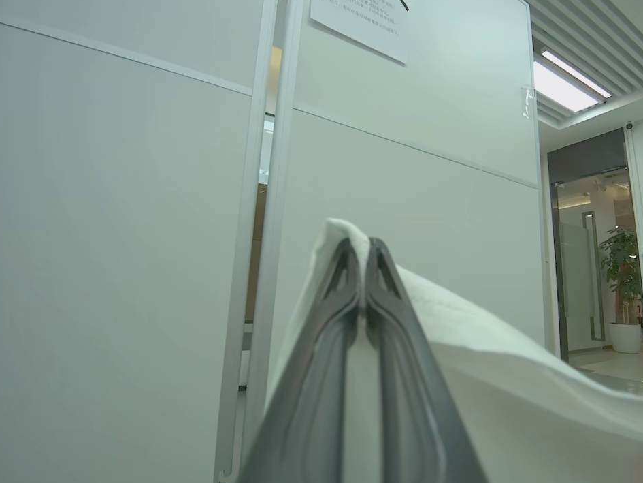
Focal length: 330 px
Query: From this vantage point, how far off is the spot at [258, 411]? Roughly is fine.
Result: Around 65 centimeters
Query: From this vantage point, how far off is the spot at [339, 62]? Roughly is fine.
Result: Around 80 centimeters
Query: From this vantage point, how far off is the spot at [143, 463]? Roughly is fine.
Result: Around 58 centimeters
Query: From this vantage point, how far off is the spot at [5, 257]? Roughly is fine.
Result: Around 52 centimeters
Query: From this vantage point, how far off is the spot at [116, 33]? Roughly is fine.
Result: Around 61 centimeters
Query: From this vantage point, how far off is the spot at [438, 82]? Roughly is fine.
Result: Around 94 centimeters
